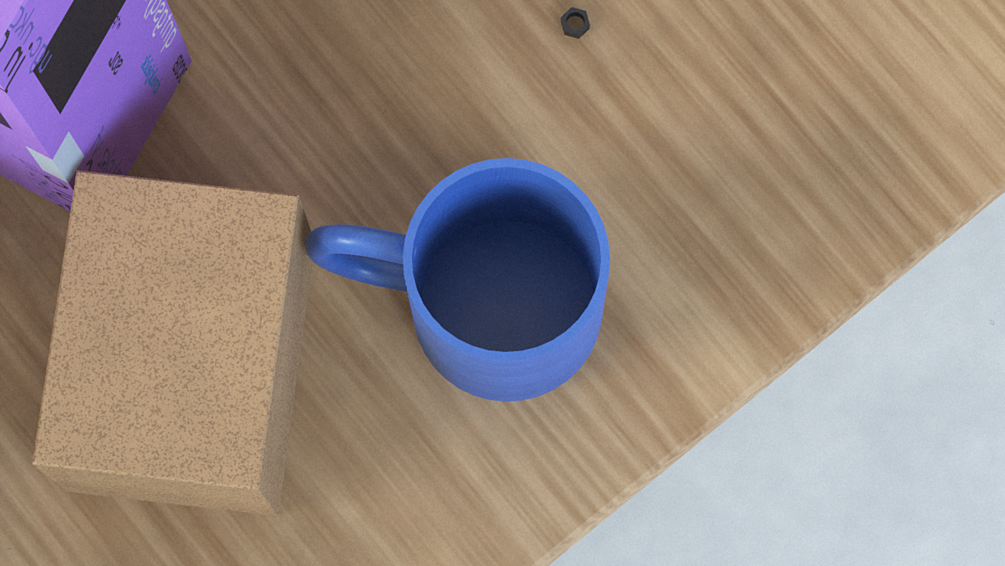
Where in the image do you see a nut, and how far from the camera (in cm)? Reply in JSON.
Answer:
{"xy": [575, 13], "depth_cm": 100.2}

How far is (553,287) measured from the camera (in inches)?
38.62

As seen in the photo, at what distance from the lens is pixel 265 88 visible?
39.40 inches

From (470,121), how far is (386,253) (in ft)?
0.335

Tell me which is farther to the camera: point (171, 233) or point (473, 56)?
point (473, 56)

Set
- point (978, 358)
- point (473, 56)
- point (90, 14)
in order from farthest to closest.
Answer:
1. point (978, 358)
2. point (473, 56)
3. point (90, 14)

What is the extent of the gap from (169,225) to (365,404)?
4.29 inches

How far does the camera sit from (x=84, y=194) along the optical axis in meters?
0.916

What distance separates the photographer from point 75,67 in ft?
2.843

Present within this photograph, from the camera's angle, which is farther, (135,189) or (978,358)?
(978,358)

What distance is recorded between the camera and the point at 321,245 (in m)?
0.921

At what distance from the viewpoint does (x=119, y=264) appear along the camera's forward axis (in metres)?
0.911

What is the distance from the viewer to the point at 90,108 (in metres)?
0.907

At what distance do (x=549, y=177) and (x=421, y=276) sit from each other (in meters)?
0.080

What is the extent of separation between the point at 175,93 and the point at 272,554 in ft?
0.569

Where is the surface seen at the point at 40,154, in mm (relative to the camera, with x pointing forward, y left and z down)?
(894, 152, -42)

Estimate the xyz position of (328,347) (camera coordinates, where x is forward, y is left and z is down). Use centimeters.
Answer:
(98.1, 6.3, 2.3)

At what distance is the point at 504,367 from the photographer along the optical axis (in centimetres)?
90.6
